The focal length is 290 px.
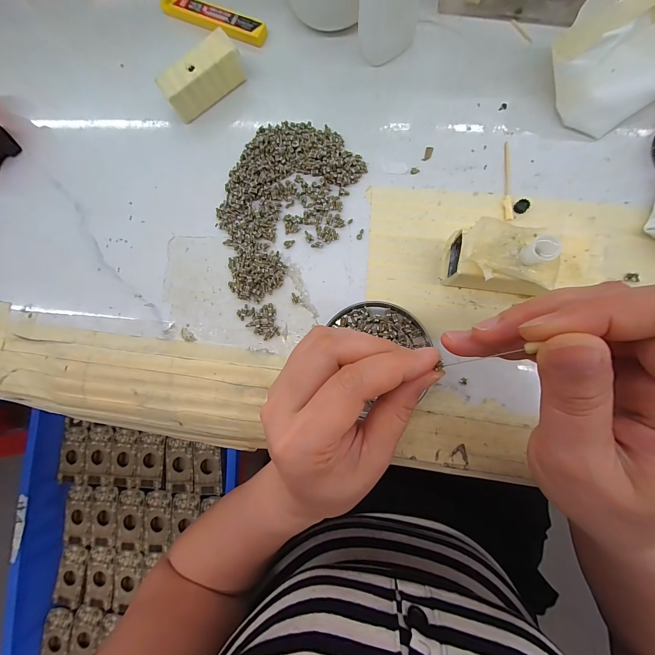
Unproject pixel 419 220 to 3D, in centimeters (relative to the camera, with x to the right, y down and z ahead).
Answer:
(6.9, -8.0, 21.5)

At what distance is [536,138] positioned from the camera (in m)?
0.210

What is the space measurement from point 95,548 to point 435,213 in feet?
2.396

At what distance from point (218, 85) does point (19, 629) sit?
0.848 metres

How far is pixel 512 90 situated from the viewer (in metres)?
0.215

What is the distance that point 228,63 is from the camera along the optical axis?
22.1 centimetres

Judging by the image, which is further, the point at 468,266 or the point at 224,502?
the point at 224,502

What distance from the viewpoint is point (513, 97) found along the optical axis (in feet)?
0.704

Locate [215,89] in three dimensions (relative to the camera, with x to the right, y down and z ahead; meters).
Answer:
(-0.091, -0.193, 0.229)

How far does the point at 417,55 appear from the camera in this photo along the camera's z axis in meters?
0.224

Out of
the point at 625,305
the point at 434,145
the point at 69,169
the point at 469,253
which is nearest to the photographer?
the point at 625,305

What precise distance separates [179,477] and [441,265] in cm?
53.7

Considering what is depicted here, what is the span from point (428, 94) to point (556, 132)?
97 millimetres

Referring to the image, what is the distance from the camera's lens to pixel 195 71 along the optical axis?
21.6 cm

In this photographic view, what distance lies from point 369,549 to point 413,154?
340 millimetres

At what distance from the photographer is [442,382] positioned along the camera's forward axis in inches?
8.08

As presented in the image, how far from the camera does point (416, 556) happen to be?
0.263 metres

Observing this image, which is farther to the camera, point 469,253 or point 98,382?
point 98,382

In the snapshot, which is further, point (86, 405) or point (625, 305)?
point (86, 405)

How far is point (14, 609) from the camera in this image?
473mm

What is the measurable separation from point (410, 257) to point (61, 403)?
302 mm

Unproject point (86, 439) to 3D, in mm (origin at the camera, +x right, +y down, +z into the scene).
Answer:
(-436, 201, 519)

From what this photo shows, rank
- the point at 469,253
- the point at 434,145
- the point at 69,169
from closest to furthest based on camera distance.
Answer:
1. the point at 469,253
2. the point at 434,145
3. the point at 69,169
